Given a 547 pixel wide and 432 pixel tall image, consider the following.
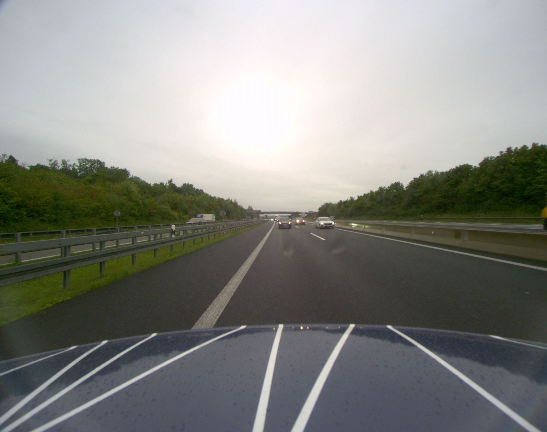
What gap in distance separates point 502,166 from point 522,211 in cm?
874

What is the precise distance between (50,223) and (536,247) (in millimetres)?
33207

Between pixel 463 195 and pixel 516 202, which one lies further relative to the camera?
pixel 463 195

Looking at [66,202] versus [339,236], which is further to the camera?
[66,202]

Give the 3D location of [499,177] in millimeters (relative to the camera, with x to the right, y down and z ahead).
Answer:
(40566, -6802, 36173)

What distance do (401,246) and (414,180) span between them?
6268cm

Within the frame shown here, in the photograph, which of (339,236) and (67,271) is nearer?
(67,271)

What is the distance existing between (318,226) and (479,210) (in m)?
36.2

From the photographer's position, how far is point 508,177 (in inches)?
1497

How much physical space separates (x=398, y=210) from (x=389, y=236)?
185ft

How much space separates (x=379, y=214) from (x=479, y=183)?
105ft

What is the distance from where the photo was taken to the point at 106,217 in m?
28.0

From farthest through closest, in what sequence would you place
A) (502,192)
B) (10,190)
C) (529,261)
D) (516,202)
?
(502,192) > (516,202) > (10,190) > (529,261)

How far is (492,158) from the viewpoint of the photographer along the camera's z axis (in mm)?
40607

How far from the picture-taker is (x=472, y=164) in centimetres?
4480

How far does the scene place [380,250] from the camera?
946 centimetres

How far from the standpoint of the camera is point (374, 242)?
40.7 ft

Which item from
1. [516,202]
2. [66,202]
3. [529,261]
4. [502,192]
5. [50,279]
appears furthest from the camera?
[502,192]

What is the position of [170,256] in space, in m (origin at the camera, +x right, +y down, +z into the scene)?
(-4.70, 1.88, 9.86)

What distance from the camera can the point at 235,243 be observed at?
13.8 meters

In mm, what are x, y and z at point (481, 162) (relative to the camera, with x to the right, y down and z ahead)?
(40484, -10319, 39416)

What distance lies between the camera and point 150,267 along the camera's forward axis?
7670 millimetres

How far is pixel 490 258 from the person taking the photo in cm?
713
